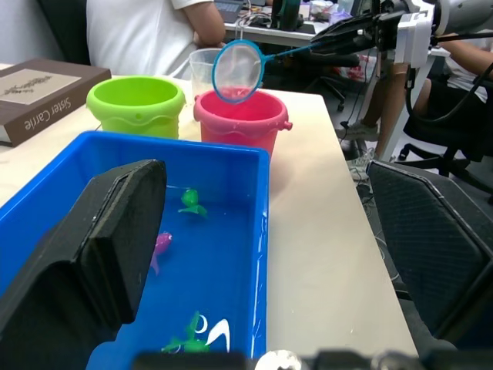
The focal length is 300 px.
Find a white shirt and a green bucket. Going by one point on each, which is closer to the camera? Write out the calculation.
White shirt: pixel (135, 36), depth: about 84.0 cm
Green bucket: pixel (155, 108), depth: about 33.4 cm
Depths: 33.4 < 84.0
Closer to the camera: green bucket
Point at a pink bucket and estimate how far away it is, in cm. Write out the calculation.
Pixel: (250, 122)
Opposite edges: (194, 108), (290, 128)
Apparent size = sqrt((290 - 194)^2 + (128 - 108)^2) = 98 px
Physical size: about 11.1 cm
Depth = focal length * physical size / apparent size = 300 * 11.1 / 98 = 34.0 cm
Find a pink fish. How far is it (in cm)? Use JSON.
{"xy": [165, 238], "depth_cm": 27.2}
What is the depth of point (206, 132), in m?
0.345
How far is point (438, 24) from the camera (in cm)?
33.4
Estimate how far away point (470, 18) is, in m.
0.335
